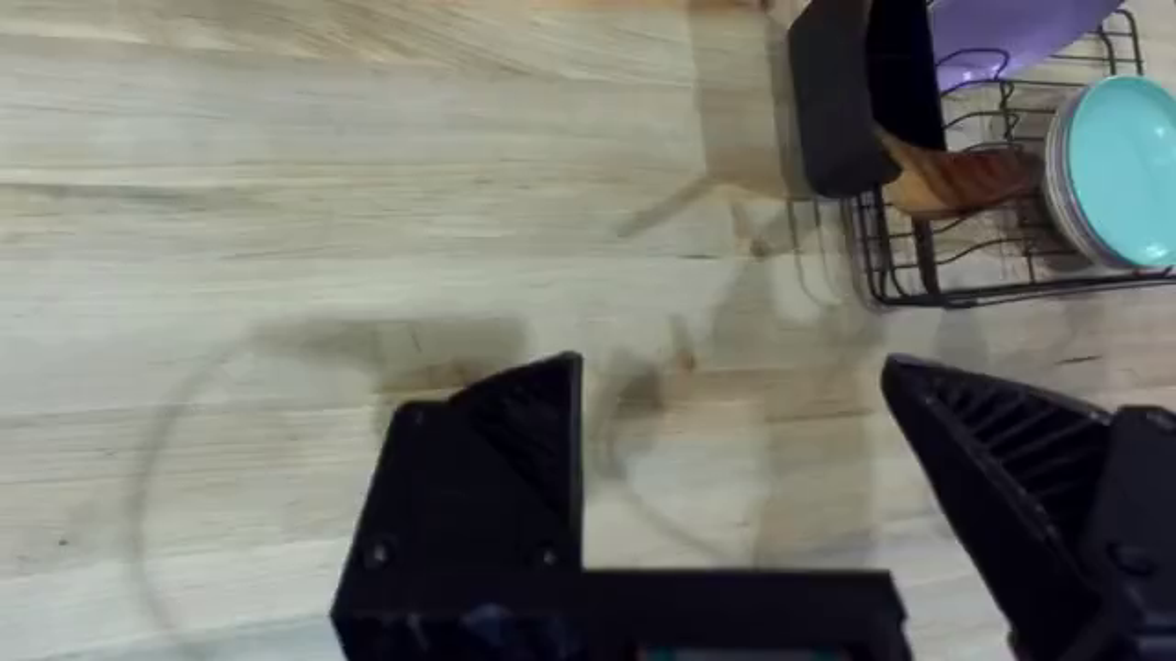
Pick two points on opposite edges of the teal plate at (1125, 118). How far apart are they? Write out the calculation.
Real size ≈ 16.2 cm
Edges: (1121, 78), (1121, 256)
Size in pixels = 256 − 78 = 178 px
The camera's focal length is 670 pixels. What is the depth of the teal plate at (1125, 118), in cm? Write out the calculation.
Depth = focal length × real size ÷ size in pixels = 670 × 16.2 ÷ 178 = 61.0 cm
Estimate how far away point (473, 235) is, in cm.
47.9
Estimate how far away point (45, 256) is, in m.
0.402
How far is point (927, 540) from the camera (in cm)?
57.4
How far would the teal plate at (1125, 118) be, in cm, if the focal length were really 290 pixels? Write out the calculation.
Depth = focal length × real size ÷ size in pixels = 290 × 16.2 ÷ 178 = 26.4 cm
